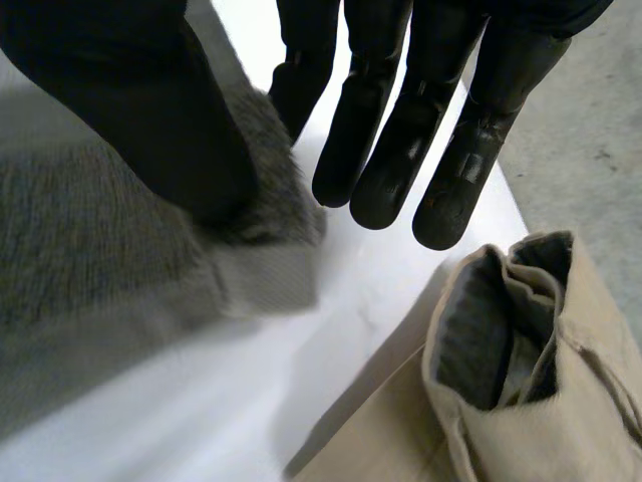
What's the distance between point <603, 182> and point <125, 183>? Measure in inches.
20.1 in.
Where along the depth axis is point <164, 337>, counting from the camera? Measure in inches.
5.4 in.
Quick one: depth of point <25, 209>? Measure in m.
0.121 m.
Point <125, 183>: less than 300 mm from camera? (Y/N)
Y.
